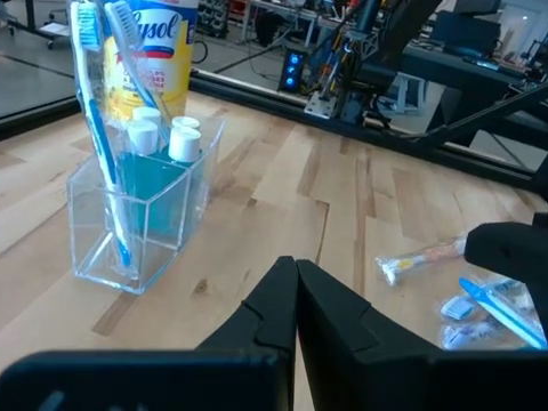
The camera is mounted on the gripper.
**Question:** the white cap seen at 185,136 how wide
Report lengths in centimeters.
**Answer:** I'd estimate 2.2cm.

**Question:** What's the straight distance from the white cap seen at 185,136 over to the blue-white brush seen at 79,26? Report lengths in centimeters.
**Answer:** They're about 9.8cm apart.

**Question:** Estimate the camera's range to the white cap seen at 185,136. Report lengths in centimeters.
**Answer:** That's 27.7cm.

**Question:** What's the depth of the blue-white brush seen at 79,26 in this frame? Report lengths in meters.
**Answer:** 0.241m, roughly.

